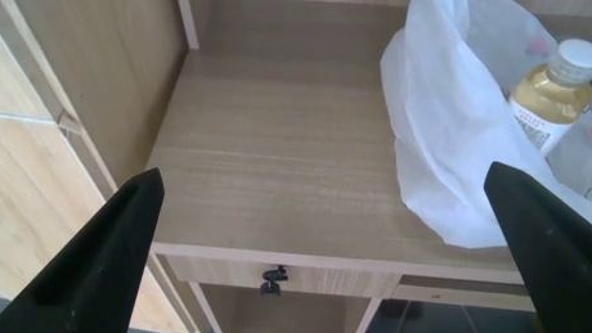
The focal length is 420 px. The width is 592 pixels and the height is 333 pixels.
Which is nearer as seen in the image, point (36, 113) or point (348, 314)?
point (36, 113)

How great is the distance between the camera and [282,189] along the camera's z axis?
1.592 feet

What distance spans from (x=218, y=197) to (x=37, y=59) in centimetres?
21.4

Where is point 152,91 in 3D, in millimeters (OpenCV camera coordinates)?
(-188, -96, 561)

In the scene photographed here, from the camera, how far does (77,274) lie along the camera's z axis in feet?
0.296

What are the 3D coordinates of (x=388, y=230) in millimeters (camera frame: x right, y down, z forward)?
(96, 69, 455)

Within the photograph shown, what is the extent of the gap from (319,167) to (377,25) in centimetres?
30.3

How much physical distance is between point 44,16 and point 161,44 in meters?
0.225

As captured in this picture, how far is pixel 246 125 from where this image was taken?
54.5 cm

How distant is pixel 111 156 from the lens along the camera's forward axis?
0.480m

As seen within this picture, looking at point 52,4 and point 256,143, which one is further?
point 256,143

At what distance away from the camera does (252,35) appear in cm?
66.3

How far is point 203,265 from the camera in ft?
1.649

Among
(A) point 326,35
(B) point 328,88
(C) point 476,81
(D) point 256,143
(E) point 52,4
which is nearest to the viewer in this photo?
(E) point 52,4

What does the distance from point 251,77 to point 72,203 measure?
0.284 meters

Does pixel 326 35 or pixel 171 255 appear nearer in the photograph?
pixel 171 255

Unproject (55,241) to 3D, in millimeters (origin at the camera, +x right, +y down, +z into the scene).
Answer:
(-357, 111, 618)

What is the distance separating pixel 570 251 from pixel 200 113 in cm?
50.4

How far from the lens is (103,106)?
1.490 ft

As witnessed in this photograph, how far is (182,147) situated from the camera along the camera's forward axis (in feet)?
1.704

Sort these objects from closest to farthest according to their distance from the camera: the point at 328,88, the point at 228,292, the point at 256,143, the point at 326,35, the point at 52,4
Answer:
the point at 52,4 < the point at 256,143 < the point at 328,88 < the point at 326,35 < the point at 228,292

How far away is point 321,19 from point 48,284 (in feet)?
2.180

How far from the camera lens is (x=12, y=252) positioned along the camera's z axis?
2.269 ft
